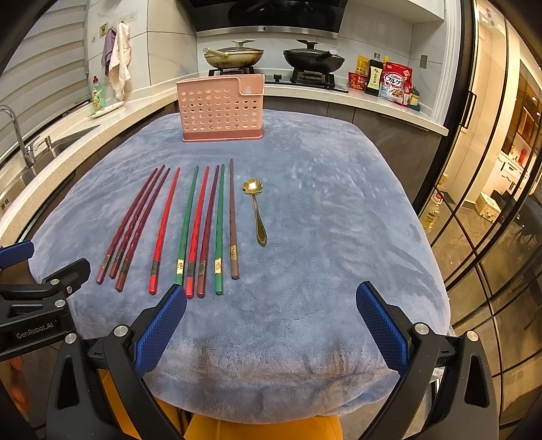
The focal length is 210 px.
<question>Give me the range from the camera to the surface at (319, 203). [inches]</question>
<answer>About 11.5 in.</answer>
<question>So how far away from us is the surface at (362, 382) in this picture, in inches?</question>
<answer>About 5.3 in.</answer>
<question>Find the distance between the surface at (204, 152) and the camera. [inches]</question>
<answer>About 15.2 in.</answer>
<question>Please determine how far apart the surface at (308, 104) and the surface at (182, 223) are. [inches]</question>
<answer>About 30.2 in.</answer>
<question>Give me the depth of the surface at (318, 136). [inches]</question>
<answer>About 18.6 in.</answer>
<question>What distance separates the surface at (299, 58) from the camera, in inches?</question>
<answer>About 30.1 in.</answer>
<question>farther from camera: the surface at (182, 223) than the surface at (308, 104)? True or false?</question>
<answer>False.</answer>
